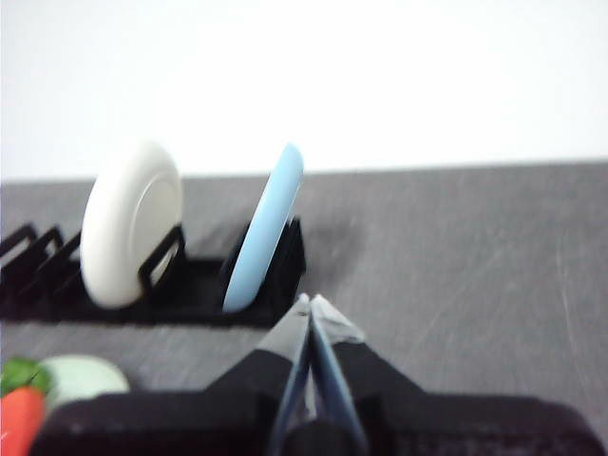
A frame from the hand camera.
For this image, determine the depth of the point at (116,378). Give it in cm. A rough figure will do. Spell it out.
forty-one centimetres
For this image, determine the depth of the point at (381,229). Give it in cm. A rough figure will do. Spell it out.
sixty-three centimetres
For this image, determine the depth of the point at (446,151). Give it in cm. A rough figure will do. Spell it out.
seventy-nine centimetres
For this image, determine the depth of the point at (256,144). Give it in cm. A rough figure will do. Spell it out.
eighty-four centimetres
For this image, determine the depth of the point at (281,238). Give it in cm. A rough figure will do. Spell it out.
forty-nine centimetres
For this image, determine the depth of the point at (8,290). Give it in cm. A rough figure will do. Spell it out.
fifty-two centimetres
Please report the distance between the lens and the point at (12,269). Give it in cm. A rough figure will do. Spell it out.
fifty-three centimetres
